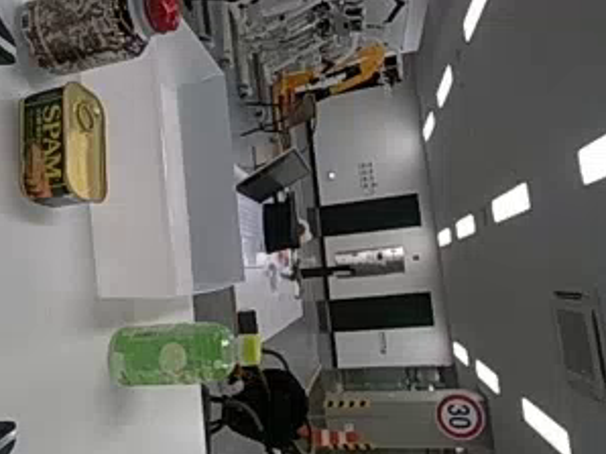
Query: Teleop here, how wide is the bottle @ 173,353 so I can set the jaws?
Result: Looks like 2.3in.
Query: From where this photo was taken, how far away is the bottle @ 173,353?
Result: 17.5in from the camera.
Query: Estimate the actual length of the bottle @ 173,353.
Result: 6.1in.
